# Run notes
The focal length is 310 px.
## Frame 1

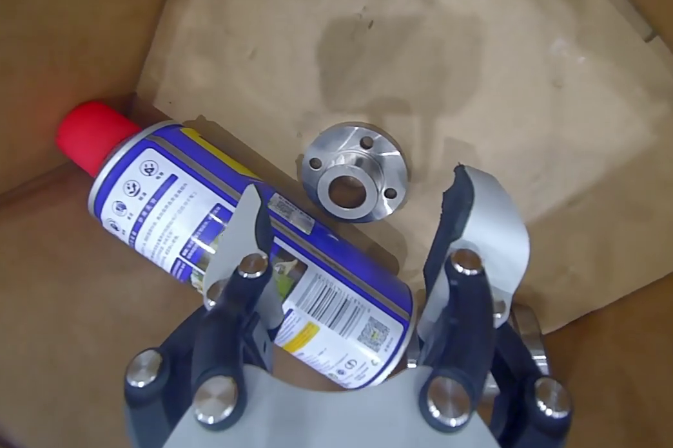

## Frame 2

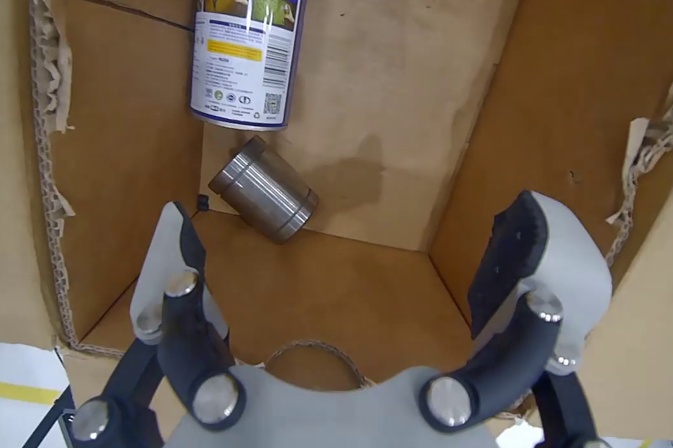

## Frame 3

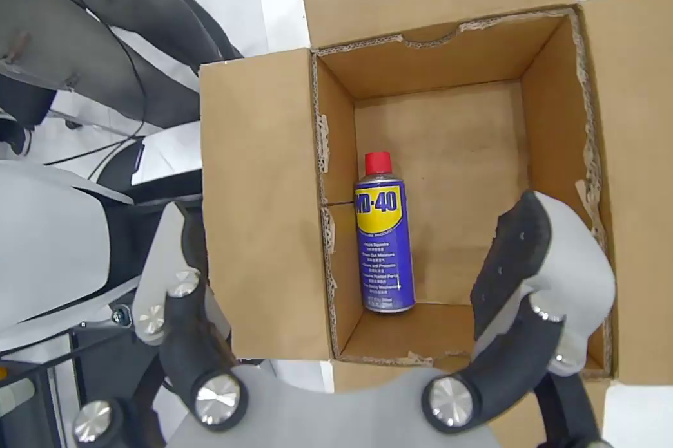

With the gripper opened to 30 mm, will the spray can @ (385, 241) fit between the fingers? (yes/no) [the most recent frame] No
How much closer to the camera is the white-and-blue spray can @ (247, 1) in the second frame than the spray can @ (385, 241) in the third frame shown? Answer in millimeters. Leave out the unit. 203
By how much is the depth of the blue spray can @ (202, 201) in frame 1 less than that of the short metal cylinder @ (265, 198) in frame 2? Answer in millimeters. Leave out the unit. 85
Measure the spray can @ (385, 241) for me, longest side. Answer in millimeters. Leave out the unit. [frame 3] 195
